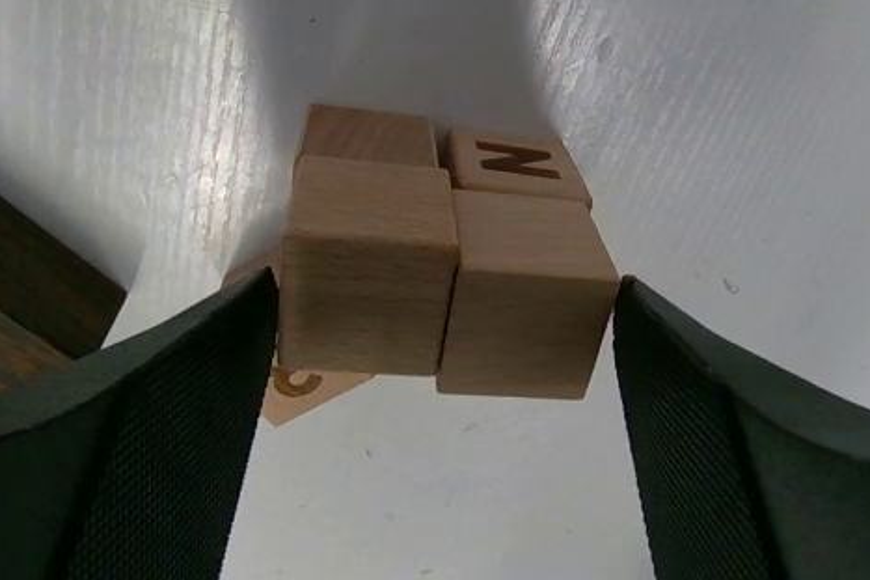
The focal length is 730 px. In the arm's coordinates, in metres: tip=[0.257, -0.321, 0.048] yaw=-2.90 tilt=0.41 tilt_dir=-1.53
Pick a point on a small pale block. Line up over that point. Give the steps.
Small pale block: pixel (537, 278)
Going straight down, the gripper lands at: (441, 285)
Offset right in the image ≈ 0.016 m
Offset up in the image ≈ 0.014 m
Image right, in the arm's axes = (cos(yaw), sin(yaw)) = (cos(-2.90), sin(-2.90)) = (-0.971, -0.239)
Image up, in the arm's axes = (-sin(yaw), cos(yaw)) = (0.239, -0.971)
Move = offset right × image right + offset up × image up = 0.016 × (-0.971, -0.239) + 0.014 × (0.239, -0.971) = (-0.012, -0.017) m
Goal = tip + move = (0.257, -0.321) + (-0.012, -0.017) = (0.245, -0.338) m
Length of the move = √((-0.012)² + (-0.017)²) = 0.021 m
Already lined up (within 0.02 m)? 0.021 ≥ 0.02, so no
